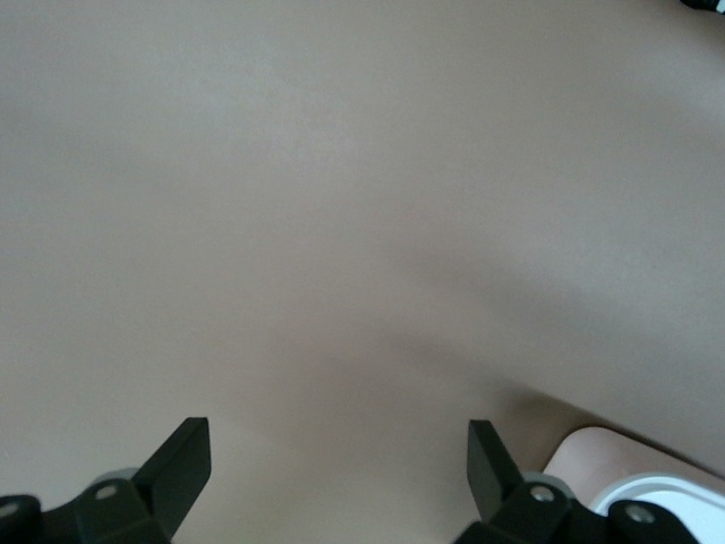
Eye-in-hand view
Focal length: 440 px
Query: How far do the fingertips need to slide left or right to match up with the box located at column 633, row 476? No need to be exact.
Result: Right by 11 in
